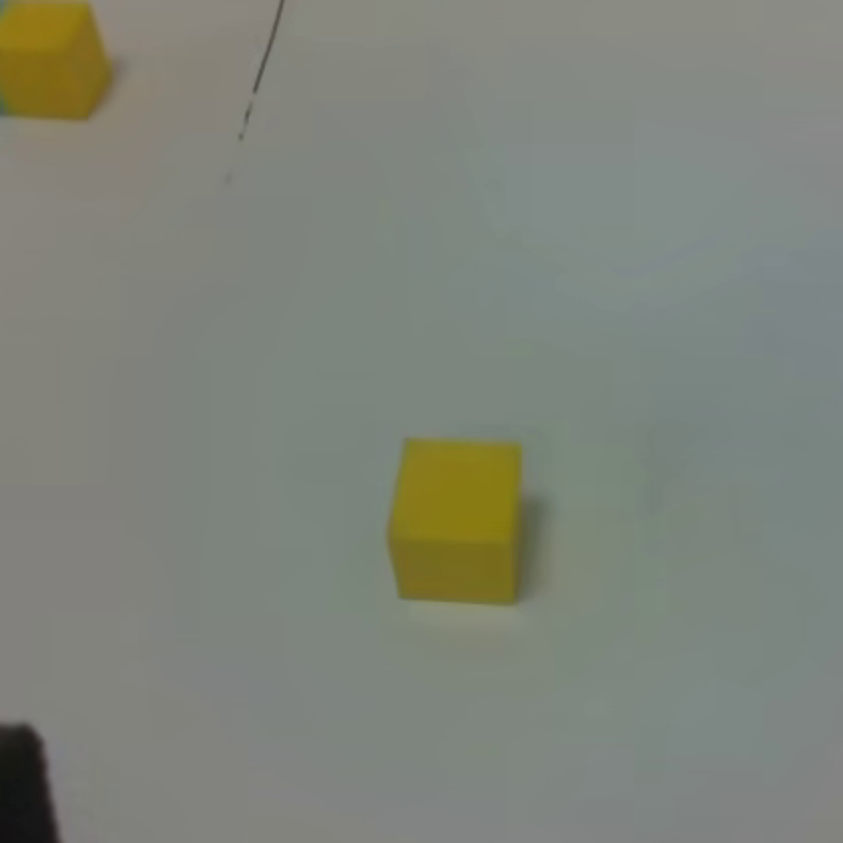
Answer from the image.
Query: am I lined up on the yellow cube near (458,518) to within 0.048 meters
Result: no
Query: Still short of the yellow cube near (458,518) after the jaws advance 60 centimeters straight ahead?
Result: no
